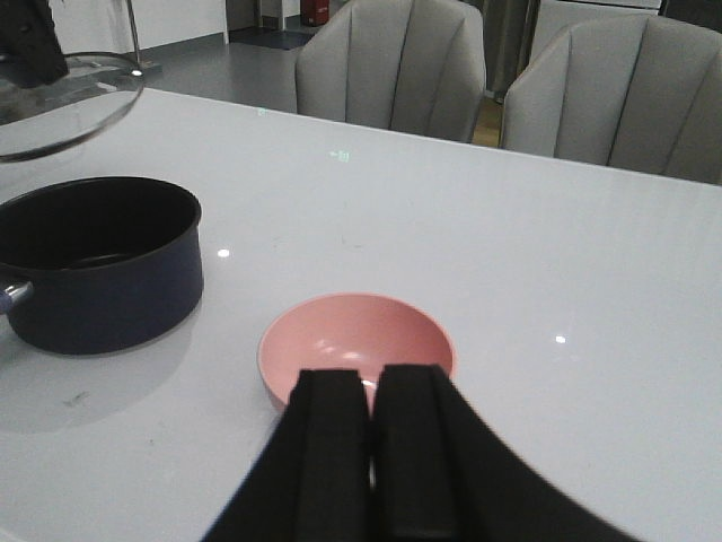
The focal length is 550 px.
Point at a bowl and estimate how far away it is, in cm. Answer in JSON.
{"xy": [362, 332], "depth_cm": 44.0}
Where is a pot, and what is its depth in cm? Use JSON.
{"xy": [102, 273], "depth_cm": 40.3}
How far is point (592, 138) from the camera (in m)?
1.231
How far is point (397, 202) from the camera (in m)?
0.714
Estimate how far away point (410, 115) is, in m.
1.397
